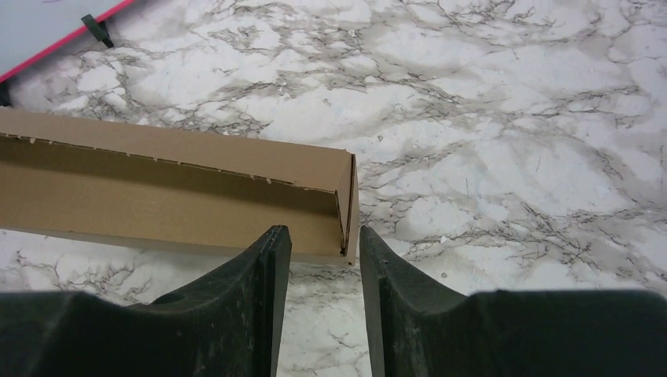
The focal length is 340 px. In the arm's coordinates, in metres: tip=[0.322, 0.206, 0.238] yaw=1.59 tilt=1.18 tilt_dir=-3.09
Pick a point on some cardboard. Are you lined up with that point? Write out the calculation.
Cardboard: at (116, 184)
Spot straight below the gripper: (333, 248)
Gap right in the picture ≈ -0.136 m
Gap up in the picture ≈ 0.043 m
Picture right, in the arm's axes = (cos(yaw), sin(yaw)) = (cos(1.59), sin(1.59)) = (-0.019, 1.000)
Picture up, in the arm's axes = (-sin(yaw), cos(yaw)) = (-1.000, -0.019)
Move = gap right × picture right + gap up × picture up = -0.136 × (-0.019, 1.000) + 0.043 × (-1.000, -0.019) = (-0.040, -0.137) m
New position = tip + move = (0.322, 0.206) + (-0.040, -0.137) = (0.282, 0.069) m
Distance to move = √((-0.040)² + (-0.137)²) = 0.143 m
Lined up (within 0.02 m)? 0.143 ≥ 0.02, so no
